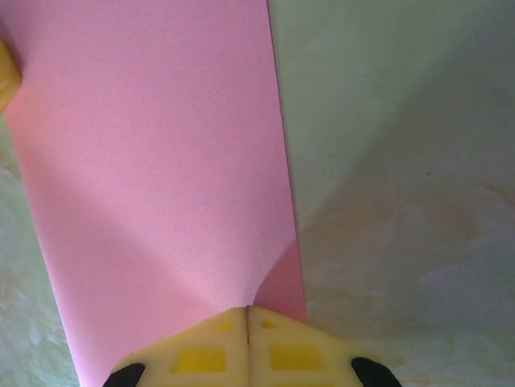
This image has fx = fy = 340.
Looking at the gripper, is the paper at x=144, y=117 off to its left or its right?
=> left
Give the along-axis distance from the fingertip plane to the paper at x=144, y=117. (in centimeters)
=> 1.8 cm
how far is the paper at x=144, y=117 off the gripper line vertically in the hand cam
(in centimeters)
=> up by 5.3 cm
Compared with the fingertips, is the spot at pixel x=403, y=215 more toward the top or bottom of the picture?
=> top
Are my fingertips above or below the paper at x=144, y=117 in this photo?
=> below
